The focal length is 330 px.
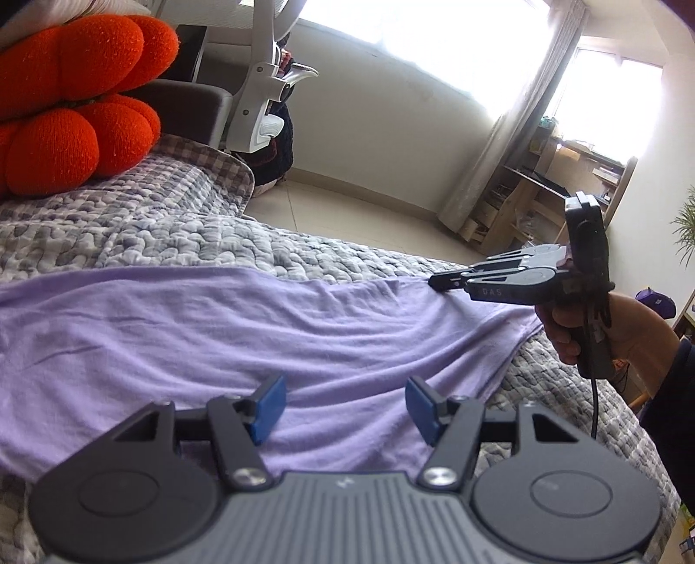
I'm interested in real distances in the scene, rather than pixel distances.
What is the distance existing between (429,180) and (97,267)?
95.49 inches

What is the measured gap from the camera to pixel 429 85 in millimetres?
1845

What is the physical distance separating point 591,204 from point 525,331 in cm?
17.9

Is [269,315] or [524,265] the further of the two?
[524,265]

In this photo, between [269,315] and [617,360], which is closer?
[269,315]

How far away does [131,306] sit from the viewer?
159mm

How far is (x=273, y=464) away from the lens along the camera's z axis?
119 mm

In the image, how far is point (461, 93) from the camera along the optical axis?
1.91 m

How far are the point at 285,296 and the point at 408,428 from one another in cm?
11.9

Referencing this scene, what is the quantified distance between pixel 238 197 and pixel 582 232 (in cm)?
55.1

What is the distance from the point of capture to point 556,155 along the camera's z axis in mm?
2026

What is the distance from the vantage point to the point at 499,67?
71.29 inches

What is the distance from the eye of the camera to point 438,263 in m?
0.45

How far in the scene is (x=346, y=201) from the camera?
6.811 feet

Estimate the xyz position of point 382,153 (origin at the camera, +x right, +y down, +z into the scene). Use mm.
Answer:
(262, -1062, 2090)

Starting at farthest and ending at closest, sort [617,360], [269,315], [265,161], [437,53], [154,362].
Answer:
[437,53], [265,161], [617,360], [269,315], [154,362]

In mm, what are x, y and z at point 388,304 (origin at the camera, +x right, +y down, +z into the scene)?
(38, -1, 277)

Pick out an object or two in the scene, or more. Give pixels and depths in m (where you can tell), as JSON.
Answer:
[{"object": "grey quilted bed cover", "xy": [183, 233], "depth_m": 0.244}, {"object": "lilac garment", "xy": [225, 329], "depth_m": 0.176}, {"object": "wooden shelf", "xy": [551, 191]}]
